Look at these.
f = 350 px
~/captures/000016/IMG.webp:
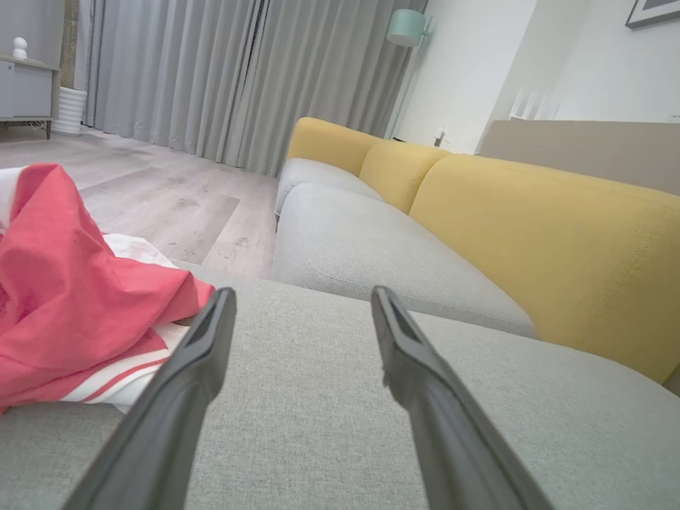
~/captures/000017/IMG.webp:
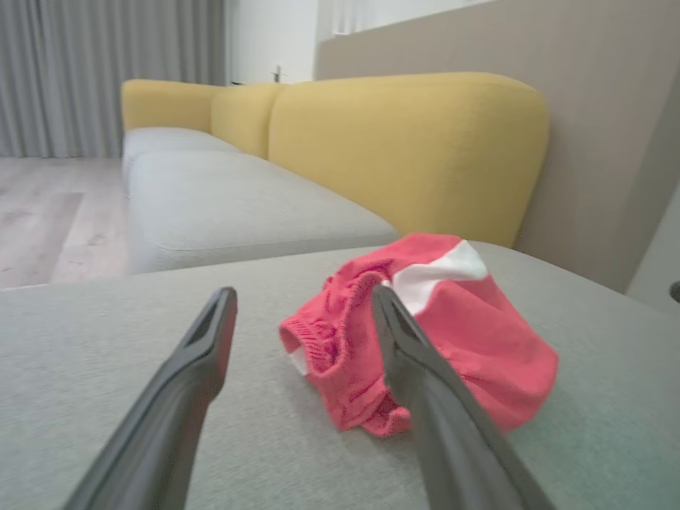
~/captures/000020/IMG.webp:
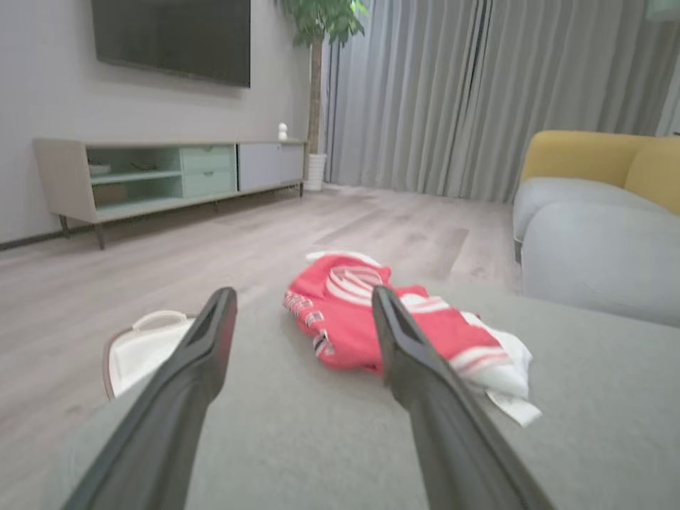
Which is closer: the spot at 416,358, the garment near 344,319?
Closer: the spot at 416,358
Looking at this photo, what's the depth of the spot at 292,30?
I'd estimate 311 centimeters.
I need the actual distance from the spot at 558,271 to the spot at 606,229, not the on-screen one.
34 centimeters or so.
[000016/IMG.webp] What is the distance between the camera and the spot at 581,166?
About 129 centimeters.
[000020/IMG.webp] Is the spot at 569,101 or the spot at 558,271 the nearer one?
Looks like the spot at 558,271.
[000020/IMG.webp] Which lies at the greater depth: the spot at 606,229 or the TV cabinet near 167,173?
The TV cabinet near 167,173 is further away.
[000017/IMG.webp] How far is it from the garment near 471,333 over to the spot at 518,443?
Roughly 8 centimeters.
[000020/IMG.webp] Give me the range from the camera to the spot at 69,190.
I'd estimate 149 centimeters.
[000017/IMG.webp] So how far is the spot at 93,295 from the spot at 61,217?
Around 161 centimeters.
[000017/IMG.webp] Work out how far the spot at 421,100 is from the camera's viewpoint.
About 84 centimeters.
